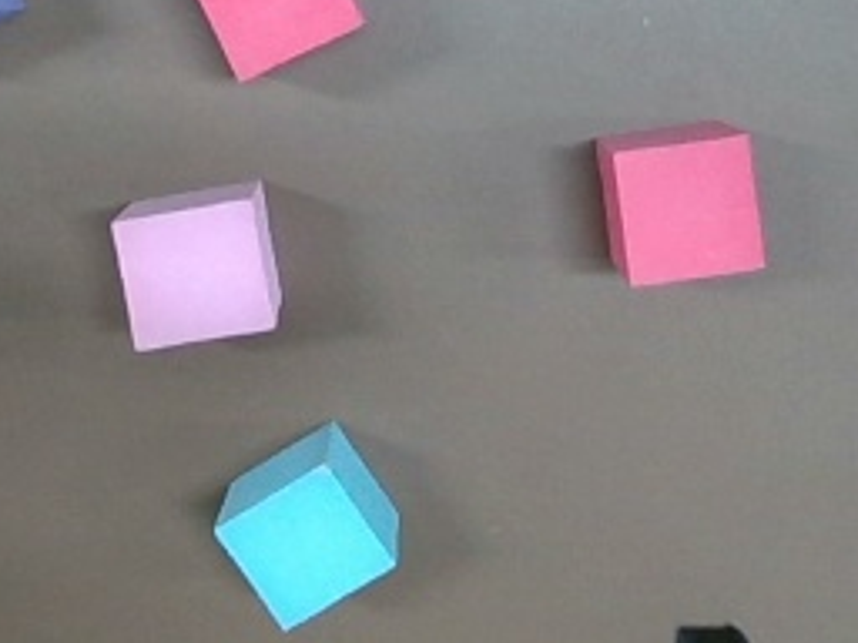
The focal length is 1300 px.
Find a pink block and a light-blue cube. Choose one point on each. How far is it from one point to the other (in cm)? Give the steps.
Pink block: at (685, 212), depth ≈ 56.1 cm
Light-blue cube: at (303, 530), depth ≈ 58.8 cm
Offset across the image ≈ 22.1 cm
Depth offset = 58.8 - 56.1 = 2.7 cm
Total distance = sqrt(offset across the image^2 + depth offset^2) = sqrt(22.1^2 + 2.7^2) = 22.3 cm
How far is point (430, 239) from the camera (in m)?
0.62
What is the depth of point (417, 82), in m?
0.61
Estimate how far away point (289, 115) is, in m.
0.62
